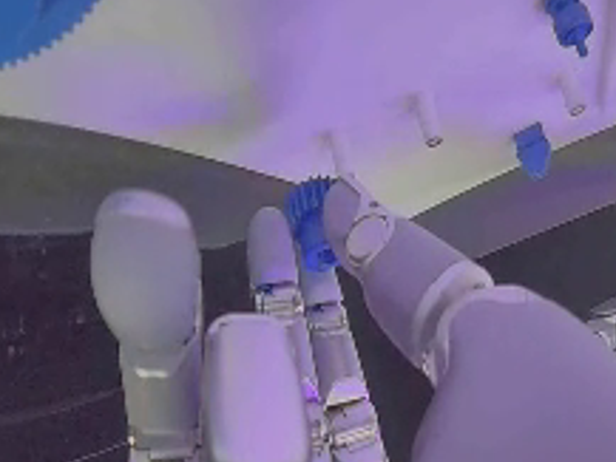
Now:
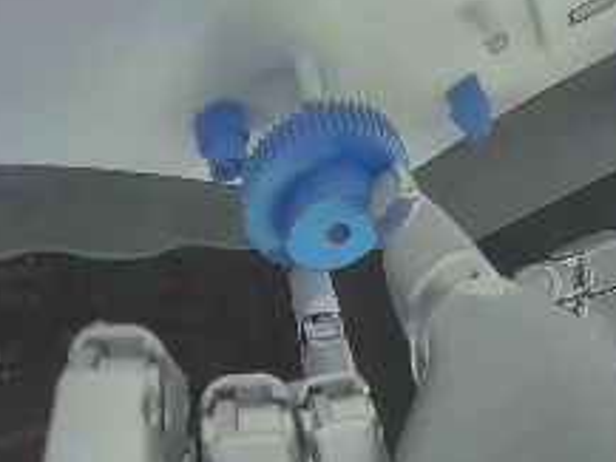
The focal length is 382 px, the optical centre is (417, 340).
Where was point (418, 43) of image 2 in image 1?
[510, 97]
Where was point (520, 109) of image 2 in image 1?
[564, 150]
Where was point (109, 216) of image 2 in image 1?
[199, 206]
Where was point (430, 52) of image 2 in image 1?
[515, 104]
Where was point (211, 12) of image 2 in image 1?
[375, 48]
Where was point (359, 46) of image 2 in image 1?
[467, 94]
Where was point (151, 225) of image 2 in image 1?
[231, 218]
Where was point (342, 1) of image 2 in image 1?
[471, 59]
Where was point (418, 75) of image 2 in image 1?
[500, 120]
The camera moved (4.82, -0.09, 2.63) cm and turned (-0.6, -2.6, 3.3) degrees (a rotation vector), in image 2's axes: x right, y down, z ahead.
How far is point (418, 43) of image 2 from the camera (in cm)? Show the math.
In image 1: (510, 97)
Lens distortion: too large to triangulate
Estimated depth ≈ 14.5 cm
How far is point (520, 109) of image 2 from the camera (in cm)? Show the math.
In image 1: (564, 150)
Lens distortion: too large to triangulate
Estimated depth ≈ 24.1 cm
